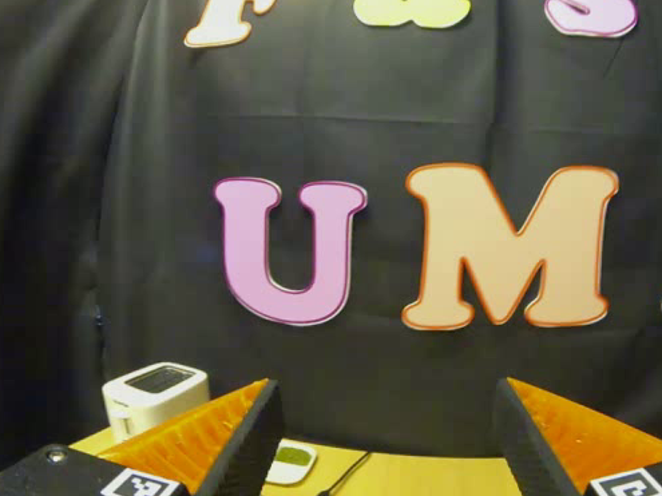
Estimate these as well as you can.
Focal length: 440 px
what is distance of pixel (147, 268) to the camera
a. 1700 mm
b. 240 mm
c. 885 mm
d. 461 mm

c. 885 mm

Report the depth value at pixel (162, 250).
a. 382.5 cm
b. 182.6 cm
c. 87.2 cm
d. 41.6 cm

c. 87.2 cm

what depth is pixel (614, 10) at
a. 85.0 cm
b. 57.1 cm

b. 57.1 cm

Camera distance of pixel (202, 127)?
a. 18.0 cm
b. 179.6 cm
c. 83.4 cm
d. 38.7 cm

c. 83.4 cm

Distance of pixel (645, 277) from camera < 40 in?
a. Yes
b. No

a. Yes

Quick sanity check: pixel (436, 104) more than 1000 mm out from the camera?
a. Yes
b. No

b. No

